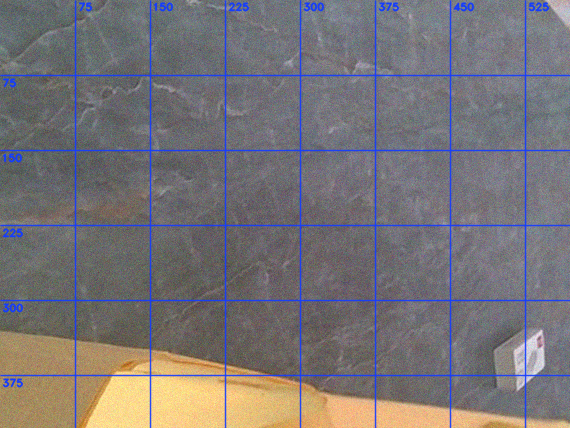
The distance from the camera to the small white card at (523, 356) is 0.39m.
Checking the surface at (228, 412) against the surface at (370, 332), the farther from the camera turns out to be the surface at (370, 332).
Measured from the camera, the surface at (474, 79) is 0.39m away.
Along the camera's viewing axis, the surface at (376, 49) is 0.31m out.
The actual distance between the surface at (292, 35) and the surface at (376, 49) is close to 0.06m.
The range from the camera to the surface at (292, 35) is 0.27m.
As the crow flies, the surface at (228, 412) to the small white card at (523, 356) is 0.35m.
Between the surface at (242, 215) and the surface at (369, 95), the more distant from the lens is the surface at (369, 95).
